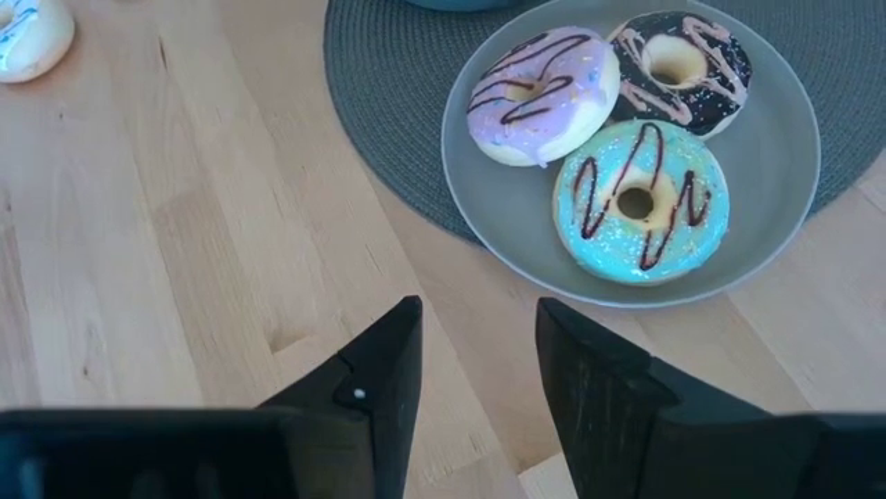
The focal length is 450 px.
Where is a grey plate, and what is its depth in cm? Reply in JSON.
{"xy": [767, 147], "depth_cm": 24.3}
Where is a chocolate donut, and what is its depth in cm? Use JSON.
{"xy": [681, 56], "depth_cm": 24.7}
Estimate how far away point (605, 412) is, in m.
0.073
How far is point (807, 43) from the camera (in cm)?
26.9
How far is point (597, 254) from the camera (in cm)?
22.0
